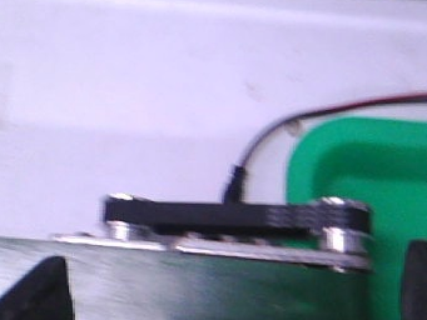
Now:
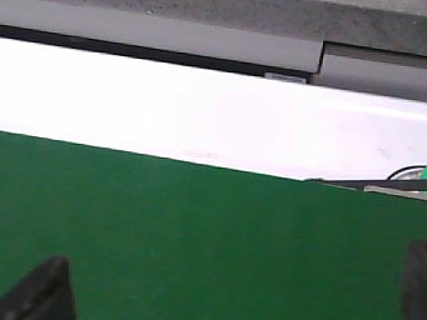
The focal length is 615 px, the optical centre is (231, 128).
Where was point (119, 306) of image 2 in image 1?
out of view
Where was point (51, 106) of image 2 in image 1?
out of view
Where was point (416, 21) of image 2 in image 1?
out of view
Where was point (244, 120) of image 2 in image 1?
[42, 53]
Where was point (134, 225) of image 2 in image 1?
out of view
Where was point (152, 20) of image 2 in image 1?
out of view
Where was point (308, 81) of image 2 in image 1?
out of view
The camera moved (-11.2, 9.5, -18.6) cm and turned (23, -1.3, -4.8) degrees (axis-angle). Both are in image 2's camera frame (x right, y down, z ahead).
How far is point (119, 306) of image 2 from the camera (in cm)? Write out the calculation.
Same point in image 1: out of view, so can't triangulate
Estimated depth ≈ 32.3 cm
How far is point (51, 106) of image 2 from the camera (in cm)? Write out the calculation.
Same point in image 1: out of view, so can't triangulate
Estimated depth ≈ 52.0 cm
